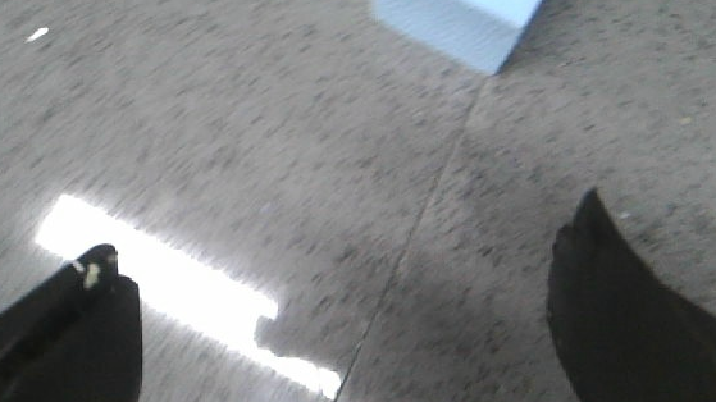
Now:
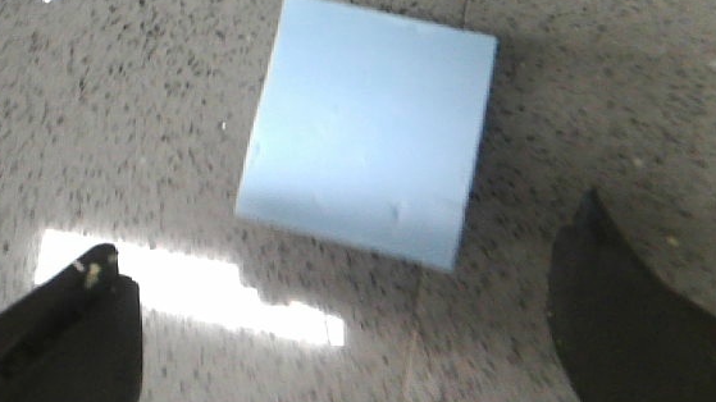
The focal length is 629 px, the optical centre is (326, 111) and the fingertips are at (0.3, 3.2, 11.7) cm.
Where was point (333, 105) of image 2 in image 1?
out of view
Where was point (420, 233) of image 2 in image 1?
[505, 0]
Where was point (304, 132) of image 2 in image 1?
out of view
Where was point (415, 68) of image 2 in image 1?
out of view
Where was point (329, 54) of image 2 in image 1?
out of view
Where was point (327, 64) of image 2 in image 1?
out of view
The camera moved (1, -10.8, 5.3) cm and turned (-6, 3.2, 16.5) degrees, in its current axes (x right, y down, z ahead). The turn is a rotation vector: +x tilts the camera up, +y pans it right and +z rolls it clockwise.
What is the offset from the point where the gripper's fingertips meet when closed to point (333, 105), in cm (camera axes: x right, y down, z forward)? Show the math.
Same point in image 1: out of view, so can't triangulate
Depth by eye ≈ 16.9 cm
Right of the camera = (x - centre x) × depth / focal length = (333 - 326) × 16.9 / 629 = 0.2 cm
Down from the camera = (y - centre y) × depth / focal length = (105 - 111) × 16.9 / 629 = -0.2 cm
Offset = (right, down, depth) - fingertips = (0.2, -0.2, 16.9) - (0.3, 3.2, 11.7) = (-0.1, -3.4, 5.2) cm
Between the fingers? no
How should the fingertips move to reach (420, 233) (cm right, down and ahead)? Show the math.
Same point in image 1: (505, 0)
Lens distortion: small
Without the rotation = (505, 0) rotated by (6, -3.2, -16.5) degrees = (424, -109)
Parallax in y = -109 - 233 = -342 px
Pixels from centre = -109 - 111 = -220 px
Depth = (focal length × move down - pixels from centre × move ahead) / parallax = (629 × (-10.8) - (-220) × 5.3) / (-342) = (-6793.2 - (-1166)) / (-342) = -5627.2 / (-342) = 16.5 cm
Right of the camera = (x - centre x) × depth / focal length = (420 - 326) × 16.5 / 629 = 2.5 cm
Down from the camera = (y - centre y) × depth / focal length = (233 - 111) × 16.5 / 629 = 3.2 cm
Offset = (right, down, depth) - fingertips = (2.5, 3.2, 16.5) - (0.3, 3.2, 11.7) = (2.2, 0.0, 4.8) cm
Between the fingers? no
